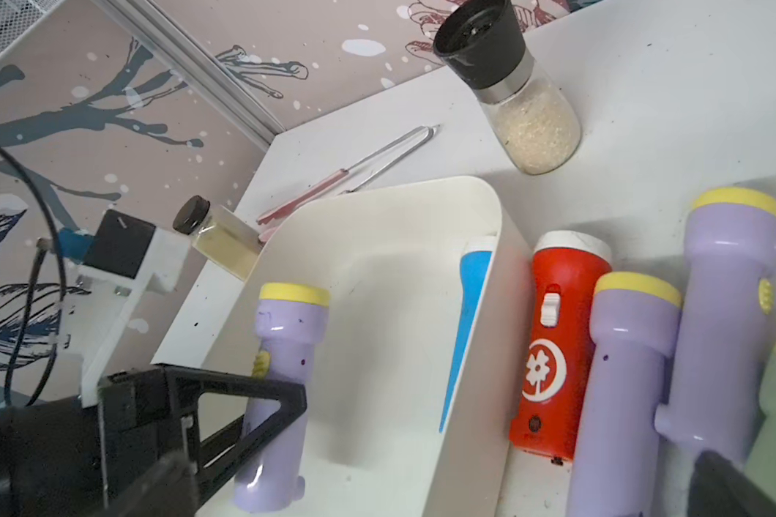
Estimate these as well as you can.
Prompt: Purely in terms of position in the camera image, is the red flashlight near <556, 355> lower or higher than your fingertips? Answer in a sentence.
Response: The red flashlight near <556, 355> is higher in the camera image.

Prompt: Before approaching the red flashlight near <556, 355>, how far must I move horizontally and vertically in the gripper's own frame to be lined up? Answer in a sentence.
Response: It's 6.1 centimeters to the right and 10.5 centimeters down.

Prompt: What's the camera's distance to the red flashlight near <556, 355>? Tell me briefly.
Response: Roughly 27.0 centimeters.

